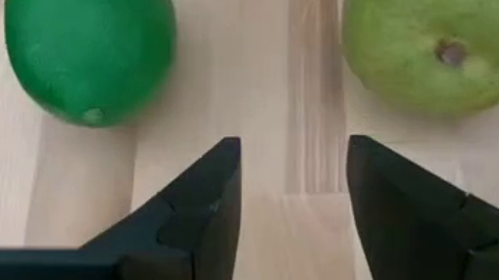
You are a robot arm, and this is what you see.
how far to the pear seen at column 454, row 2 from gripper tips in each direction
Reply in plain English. The pear seen at column 454, row 2 is 0.05 m right, 0.03 m up and 0.05 m forward.
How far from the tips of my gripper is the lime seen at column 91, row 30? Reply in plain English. The fingertips are 0.09 m from the lime seen at column 91, row 30.
